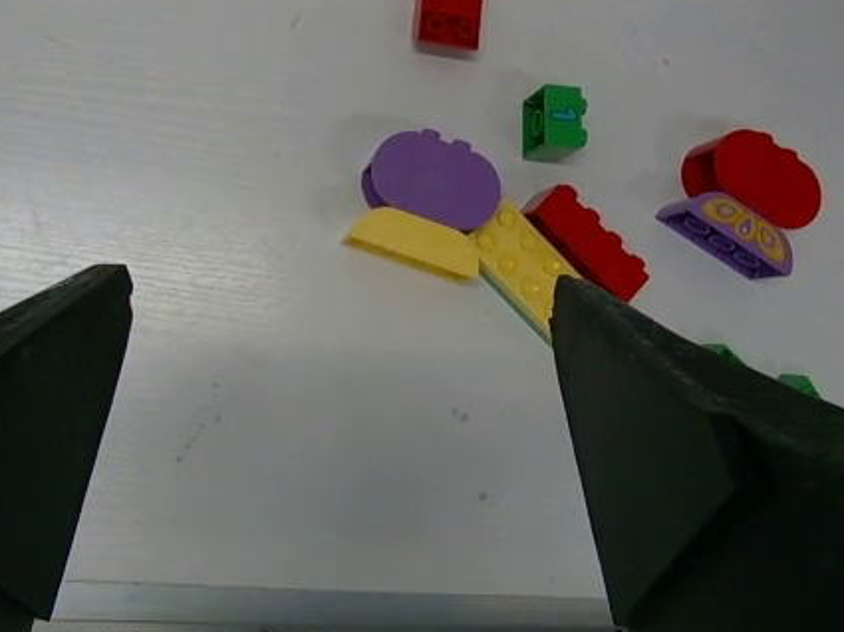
Moving a pointer leftward across the image, is the purple round lego at (427, 175) reached after the small green brick at (555, 134)? Answer: yes
Where, right or left, would the small green brick at (555, 134) be in a top-bottom flipped copy of the picture? Answer: right
The arm sets a ruler down so it separates the purple round lego at (427, 175) from the purple brick at (717, 223). Which side of the ruler is the purple brick at (717, 223) on in the image, left or right? Answer: right
From the camera's view, which of right or left makes the statement 'the yellow lego at (523, 265) lies to the ___ of the purple brick at (717, 223)' true? Answer: left
